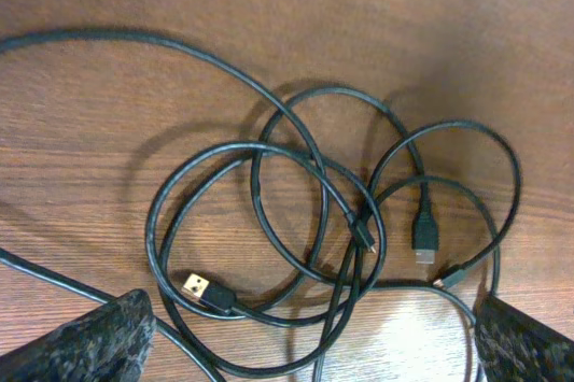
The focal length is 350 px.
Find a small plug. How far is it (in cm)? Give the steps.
Position in the image: (214, 296)
Opposite edges: (184, 283), (233, 304)
Apparent span = sqrt((233 - 184)^2 + (304 - 283)^2) = 53 px
True span: about 3.3 cm
Distance = focal length * true span / apparent span = 350 * 3.3 / 53 = 21.8 cm
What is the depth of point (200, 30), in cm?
22.9
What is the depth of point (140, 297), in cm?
8.8
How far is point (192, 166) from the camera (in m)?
0.215
